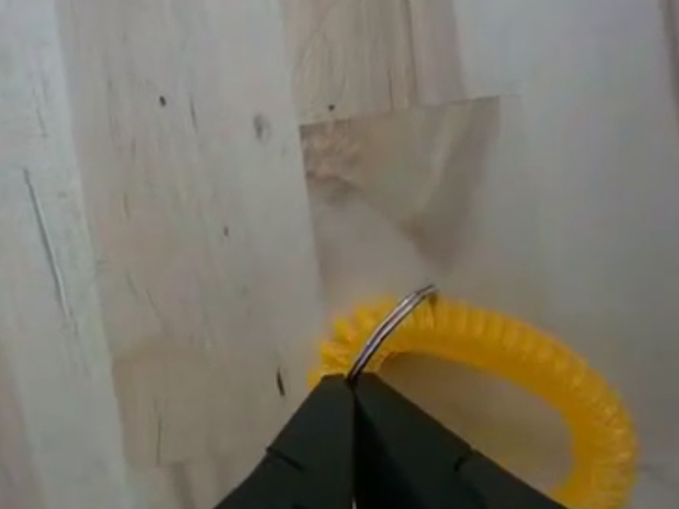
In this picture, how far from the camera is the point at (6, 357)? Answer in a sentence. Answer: Its depth is about 11.3 centimeters.
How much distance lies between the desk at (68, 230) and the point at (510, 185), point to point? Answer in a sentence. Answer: It comes to 8.7 centimeters.
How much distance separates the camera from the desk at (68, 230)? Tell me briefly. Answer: Roughly 11.5 centimeters from the viewpoint.
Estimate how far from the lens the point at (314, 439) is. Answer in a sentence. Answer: Its depth is about 7.6 centimeters.
